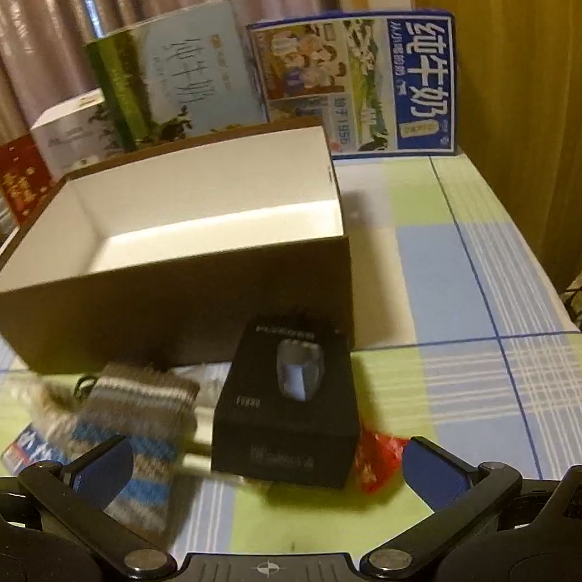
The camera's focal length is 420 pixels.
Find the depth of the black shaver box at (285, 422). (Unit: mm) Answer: 213
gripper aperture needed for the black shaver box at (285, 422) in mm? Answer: 77
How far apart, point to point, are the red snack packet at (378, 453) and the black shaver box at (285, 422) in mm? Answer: 81
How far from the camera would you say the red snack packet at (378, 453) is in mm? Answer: 255
